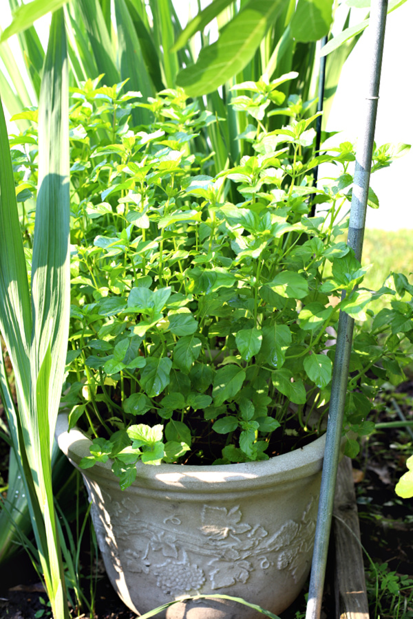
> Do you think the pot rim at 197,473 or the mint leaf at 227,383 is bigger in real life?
pot rim
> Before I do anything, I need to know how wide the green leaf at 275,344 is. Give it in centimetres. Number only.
3.2
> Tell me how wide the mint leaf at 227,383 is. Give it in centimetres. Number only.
3.5
